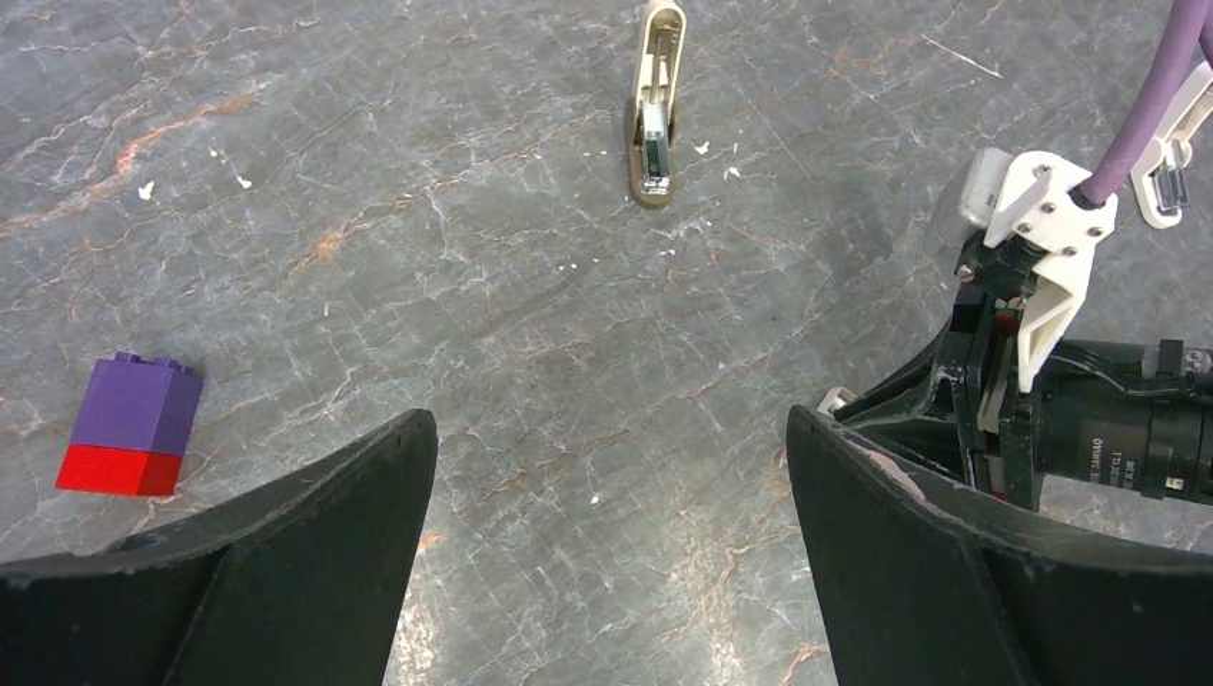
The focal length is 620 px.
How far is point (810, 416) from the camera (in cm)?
13.4
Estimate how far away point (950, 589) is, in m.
0.077
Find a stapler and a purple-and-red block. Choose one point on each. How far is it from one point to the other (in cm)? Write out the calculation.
Stapler: pixel (654, 165), depth: about 36.9 cm
Purple-and-red block: pixel (132, 428), depth: about 26.8 cm
Offset across the image: about 27.5 cm
Depth offset = 36.9 - 26.8 = 10.1 cm
Total distance = sqrt(offset across the image^2 + depth offset^2) = sqrt(27.5^2 + 10.1^2) = 29.3 cm
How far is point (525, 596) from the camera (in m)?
0.312
